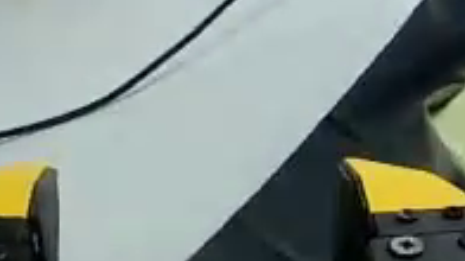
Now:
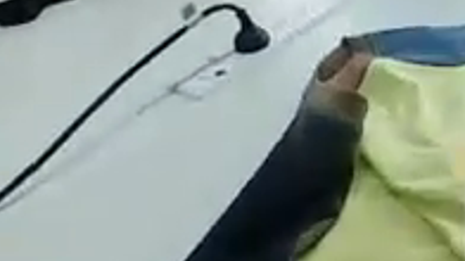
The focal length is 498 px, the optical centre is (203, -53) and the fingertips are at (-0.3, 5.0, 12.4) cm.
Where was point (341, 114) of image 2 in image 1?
out of view
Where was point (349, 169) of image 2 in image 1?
out of view
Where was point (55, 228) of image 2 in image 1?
[195, 101]
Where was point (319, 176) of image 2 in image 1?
[451, 44]
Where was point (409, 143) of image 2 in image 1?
out of view
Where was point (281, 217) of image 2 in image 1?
[416, 77]
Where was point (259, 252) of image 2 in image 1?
[397, 106]
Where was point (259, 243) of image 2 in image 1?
[397, 98]
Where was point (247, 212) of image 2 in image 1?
[386, 72]
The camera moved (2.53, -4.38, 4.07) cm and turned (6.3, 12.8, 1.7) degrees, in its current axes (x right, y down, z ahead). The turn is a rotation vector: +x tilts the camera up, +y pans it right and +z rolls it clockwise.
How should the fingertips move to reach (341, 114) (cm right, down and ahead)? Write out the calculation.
Same point in image 1: out of view, so can't triangulate
Estimated depth ≈ 28.0 cm
Right of the camera ≈ 8.3 cm
Down from the camera ≈ 10.1 cm
Offset = (right, down, depth) − fingertips = (8.3, 10.1, 28.0) − (-0.3, 5.0, 12.4) = (8.6, 5.1, 15.6) cm
If I closed now, would that point be between the fingertips? no
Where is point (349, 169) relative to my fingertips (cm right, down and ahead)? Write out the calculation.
Same point in image 1: out of view, so can't triangulate
Estimated depth ≈ 26.2 cm
Right of the camera ≈ 8.6 cm
Down from the camera ≈ 13.0 cm
Offset = (right, down, depth) − fingertips = (8.6, 13.0, 26.2) − (-0.3, 5.0, 12.4) = (8.9, 8.0, 13.8) cm
If I closed now, would that point be between the fingertips? no
